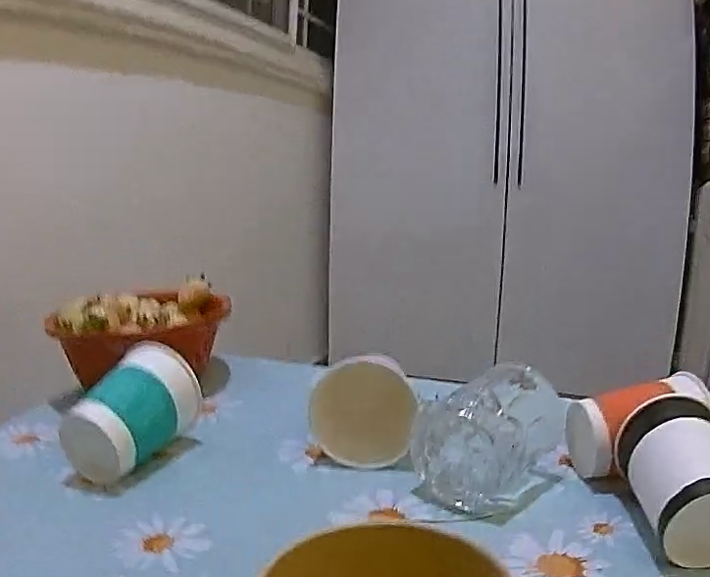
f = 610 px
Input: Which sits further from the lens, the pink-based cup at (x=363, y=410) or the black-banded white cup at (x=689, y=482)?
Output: For the black-banded white cup at (x=689, y=482) versus the pink-based cup at (x=363, y=410), the deeper object is the pink-based cup.
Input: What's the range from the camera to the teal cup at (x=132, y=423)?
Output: The range from the camera to the teal cup at (x=132, y=423) is 37.0 cm.
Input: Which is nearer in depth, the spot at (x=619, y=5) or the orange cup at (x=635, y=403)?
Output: Of the orange cup at (x=635, y=403) and the spot at (x=619, y=5), the one nearer the lens is the orange cup at (x=635, y=403).
